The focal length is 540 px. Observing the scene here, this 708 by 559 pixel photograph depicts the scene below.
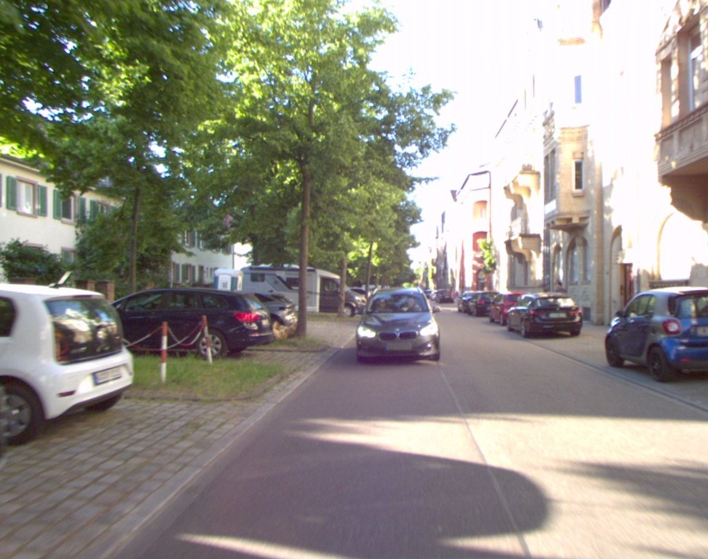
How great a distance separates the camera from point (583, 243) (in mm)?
22297

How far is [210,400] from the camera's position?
7860mm

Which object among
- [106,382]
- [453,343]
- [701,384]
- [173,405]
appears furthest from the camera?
[453,343]

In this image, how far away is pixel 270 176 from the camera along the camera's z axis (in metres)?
14.8

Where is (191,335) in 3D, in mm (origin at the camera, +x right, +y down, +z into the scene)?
(-3249, 1162, 11424)

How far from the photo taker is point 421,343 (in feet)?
35.7

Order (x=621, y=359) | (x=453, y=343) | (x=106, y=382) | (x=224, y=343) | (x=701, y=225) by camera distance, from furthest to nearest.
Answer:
1. (x=453, y=343)
2. (x=701, y=225)
3. (x=224, y=343)
4. (x=621, y=359)
5. (x=106, y=382)

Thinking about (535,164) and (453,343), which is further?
(535,164)

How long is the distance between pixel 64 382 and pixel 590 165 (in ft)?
67.5

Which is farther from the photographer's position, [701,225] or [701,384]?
[701,225]

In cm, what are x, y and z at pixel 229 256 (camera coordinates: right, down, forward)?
(-1098, -202, 5096)

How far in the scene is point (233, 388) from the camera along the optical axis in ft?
27.9

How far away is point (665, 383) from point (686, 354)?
0.56 metres

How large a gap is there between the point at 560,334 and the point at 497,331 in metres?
5.28

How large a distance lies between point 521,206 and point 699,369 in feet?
88.5

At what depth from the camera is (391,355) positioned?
36.3 feet

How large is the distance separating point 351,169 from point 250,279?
17751mm

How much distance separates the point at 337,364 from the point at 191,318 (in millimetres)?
3283

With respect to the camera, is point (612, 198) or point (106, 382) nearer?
point (106, 382)

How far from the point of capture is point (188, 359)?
11129 millimetres

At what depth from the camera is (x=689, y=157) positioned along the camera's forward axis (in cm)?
1139

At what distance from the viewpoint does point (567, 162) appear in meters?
21.5

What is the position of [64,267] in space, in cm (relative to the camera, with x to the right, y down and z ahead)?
(-1055, -40, 2118)
